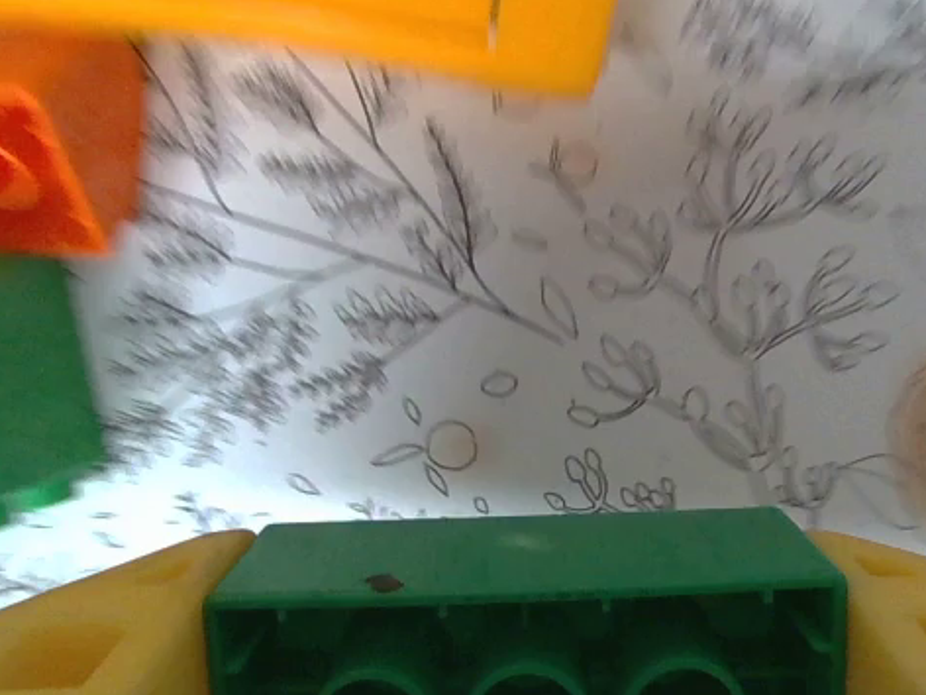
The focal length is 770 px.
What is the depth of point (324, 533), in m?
0.089
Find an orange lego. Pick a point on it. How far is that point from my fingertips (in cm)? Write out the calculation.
Where the fingertips would meet: at (523, 572), depth ≈ 9.3 cm
Orange lego: at (8, 124), depth ≈ 11.6 cm
Ahead = object depth - fingertip depth = 11.6 - 9.3 = 2.3 cm
Right of the fingertips ≈ -7.8 cm
Down from the fingertips ≈ -5.9 cm
Total distance = √(ahead² + right² + down²) = √(2.3² + (-7.8)² + (-5.9)²) = 10.0 cm
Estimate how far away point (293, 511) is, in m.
0.138
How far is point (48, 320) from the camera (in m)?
0.131
